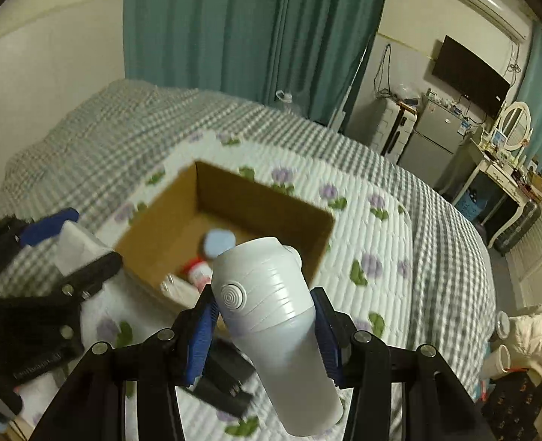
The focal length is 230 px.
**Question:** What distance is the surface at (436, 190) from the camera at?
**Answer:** It's about 73.4 inches away.

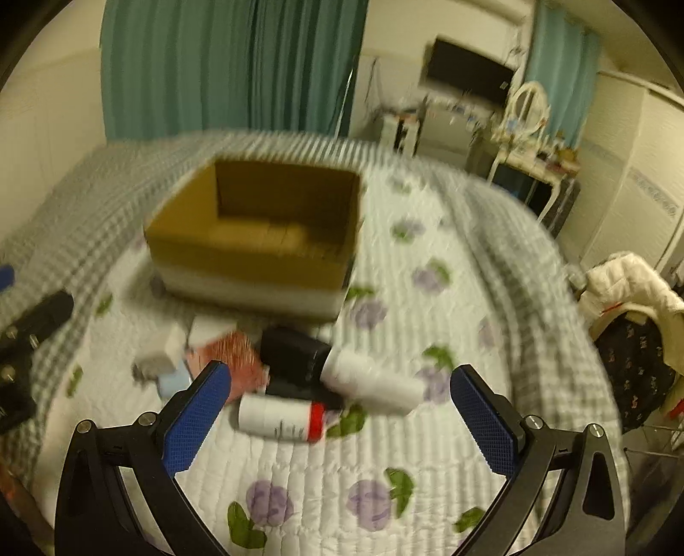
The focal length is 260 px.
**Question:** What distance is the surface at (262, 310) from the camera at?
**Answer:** It's about 11.2 inches away.

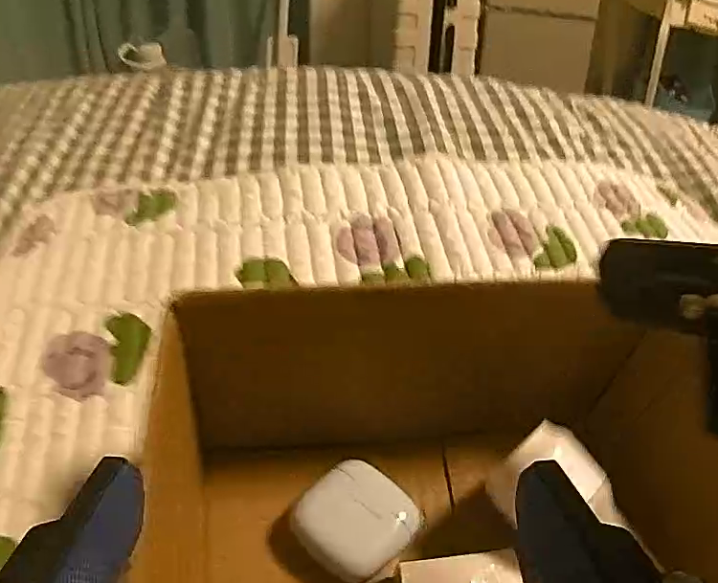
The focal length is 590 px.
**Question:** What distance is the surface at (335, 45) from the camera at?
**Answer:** It's about 82.7 inches away.

